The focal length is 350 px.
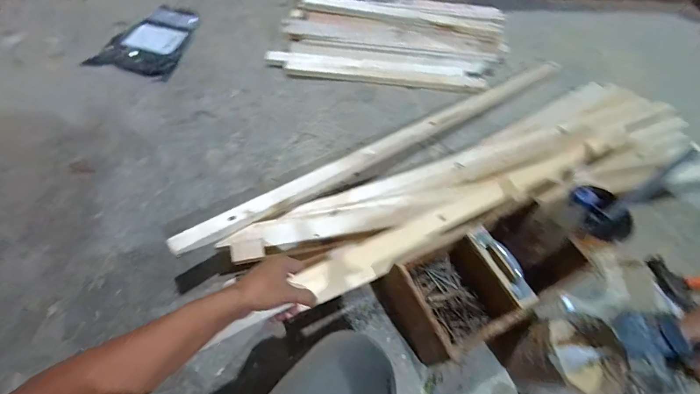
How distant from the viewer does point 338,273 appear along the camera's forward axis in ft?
1.809

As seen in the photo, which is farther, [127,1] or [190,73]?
[127,1]

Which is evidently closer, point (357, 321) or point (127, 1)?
point (357, 321)

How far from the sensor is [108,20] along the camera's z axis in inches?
42.18

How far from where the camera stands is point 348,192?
0.755 metres

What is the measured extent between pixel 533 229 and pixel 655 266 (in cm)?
40.8

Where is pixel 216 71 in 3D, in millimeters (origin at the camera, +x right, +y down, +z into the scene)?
(-405, -378, 1052)

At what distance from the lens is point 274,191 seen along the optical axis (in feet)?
2.287

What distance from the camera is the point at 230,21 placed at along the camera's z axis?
1.199 metres

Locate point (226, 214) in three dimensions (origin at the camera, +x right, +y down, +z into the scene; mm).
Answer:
(-230, 33, 650)

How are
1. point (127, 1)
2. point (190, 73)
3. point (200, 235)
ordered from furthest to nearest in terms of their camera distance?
point (127, 1)
point (190, 73)
point (200, 235)

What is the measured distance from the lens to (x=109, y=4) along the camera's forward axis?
1.130m

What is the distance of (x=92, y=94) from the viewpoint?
91.9cm

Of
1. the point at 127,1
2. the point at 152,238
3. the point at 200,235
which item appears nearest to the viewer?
the point at 200,235

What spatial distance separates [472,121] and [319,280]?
27.14 inches

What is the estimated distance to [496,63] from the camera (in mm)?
1076

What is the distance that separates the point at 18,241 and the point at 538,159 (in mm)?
1138

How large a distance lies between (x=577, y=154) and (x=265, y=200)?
0.702 metres

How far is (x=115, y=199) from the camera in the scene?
0.768m

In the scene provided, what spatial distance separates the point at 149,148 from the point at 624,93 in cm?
134.6

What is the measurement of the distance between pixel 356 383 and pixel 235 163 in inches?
22.42

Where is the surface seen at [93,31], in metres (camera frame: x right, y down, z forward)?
(-0.762, -0.492, 1.035)

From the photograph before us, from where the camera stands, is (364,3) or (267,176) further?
(364,3)
